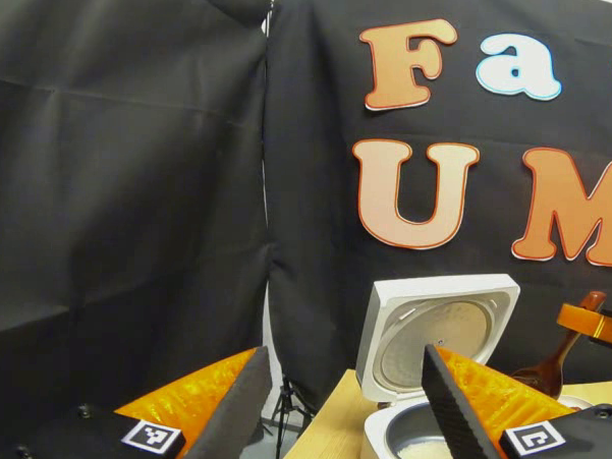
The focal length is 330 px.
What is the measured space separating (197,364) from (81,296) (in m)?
0.374

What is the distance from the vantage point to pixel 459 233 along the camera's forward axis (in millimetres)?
741

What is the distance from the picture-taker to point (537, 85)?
59.7 centimetres

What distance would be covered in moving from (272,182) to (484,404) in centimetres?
90.8

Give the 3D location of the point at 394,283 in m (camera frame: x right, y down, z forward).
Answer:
(0.109, 0.077, 0.390)

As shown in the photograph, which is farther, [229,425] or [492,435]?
[229,425]

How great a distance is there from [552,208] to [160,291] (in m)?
0.916

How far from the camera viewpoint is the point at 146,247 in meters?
0.588

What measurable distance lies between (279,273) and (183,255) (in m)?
0.361

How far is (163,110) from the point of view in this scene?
1.947 ft

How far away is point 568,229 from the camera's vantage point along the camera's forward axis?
1.976ft

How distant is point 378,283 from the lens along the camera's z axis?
392 mm

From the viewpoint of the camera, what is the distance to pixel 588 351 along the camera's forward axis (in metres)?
0.584

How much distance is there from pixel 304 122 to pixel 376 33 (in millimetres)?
376

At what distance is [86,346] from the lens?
1.462ft

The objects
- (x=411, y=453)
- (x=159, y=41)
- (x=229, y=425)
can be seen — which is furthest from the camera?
(x=159, y=41)

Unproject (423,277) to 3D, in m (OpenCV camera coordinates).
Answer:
(0.304, 0.145, 0.805)

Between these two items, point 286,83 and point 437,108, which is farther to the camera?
point 286,83

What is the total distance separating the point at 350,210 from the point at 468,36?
26.00 inches

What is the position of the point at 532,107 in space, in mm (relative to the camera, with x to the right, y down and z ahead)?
(553, -347, 613)

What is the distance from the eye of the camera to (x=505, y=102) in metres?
0.643

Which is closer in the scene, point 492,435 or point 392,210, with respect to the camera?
point 492,435

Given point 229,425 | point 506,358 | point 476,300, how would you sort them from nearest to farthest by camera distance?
point 229,425 < point 476,300 < point 506,358
